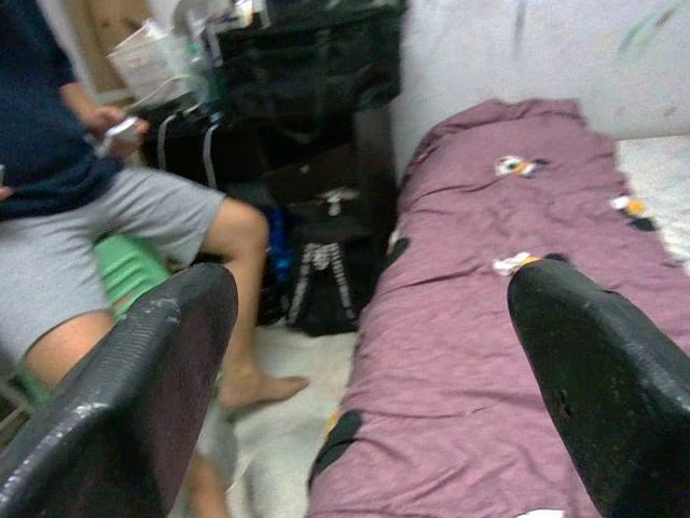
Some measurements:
Depth of the surface at (x=211, y=103) from the viewer?
(A) 9.01 metres
(B) 1.25 metres
(C) 4.67 metres
(D) 2.42 metres
B
what is distance of the surface at (x=77, y=226) to the camera
(A) 0.42 metres
(B) 0.79 metres
B
Please compute the straight-line distance between the surface at (x=211, y=103) and the surface at (x=491, y=290).
(A) 0.56 metres
(B) 0.32 metres
(C) 0.96 metres
(D) 1.65 metres
C
Next, the distance between the surface at (x=485, y=189) and the surface at (x=267, y=395).
(A) 0.16 metres
(B) 0.70 metres
(C) 0.43 metres
(D) 0.26 metres
B
Say the depth of the surface at (x=211, y=328).
(A) 0.14 metres
(B) 0.23 metres
(C) 0.09 metres
(D) 0.37 metres
C
The surface at (x=491, y=290) — depth?
(A) 1.69 metres
(B) 1.10 metres
(C) 0.71 metres
(D) 0.47 metres
C
Taking depth into account, what's the distance between the surface at (x=211, y=328) and the surface at (x=311, y=292)?
(A) 0.67 metres
(B) 1.15 metres
B
